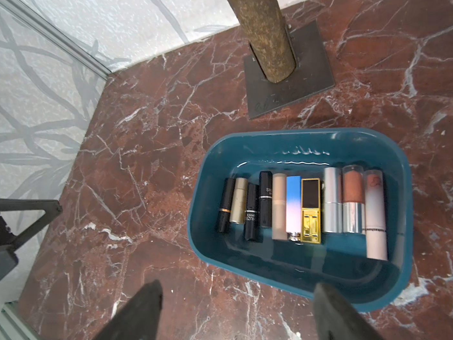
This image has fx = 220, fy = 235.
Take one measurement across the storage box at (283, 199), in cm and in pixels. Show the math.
Real size ~ 24.7 cm
Edge pixels: (197, 177), (412, 232)
Apparent size = sqrt((412 - 197)**2 + (232 - 177)**2) = 222 px
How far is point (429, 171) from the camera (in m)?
0.242
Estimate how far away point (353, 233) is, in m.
0.246
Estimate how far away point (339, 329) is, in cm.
7.5
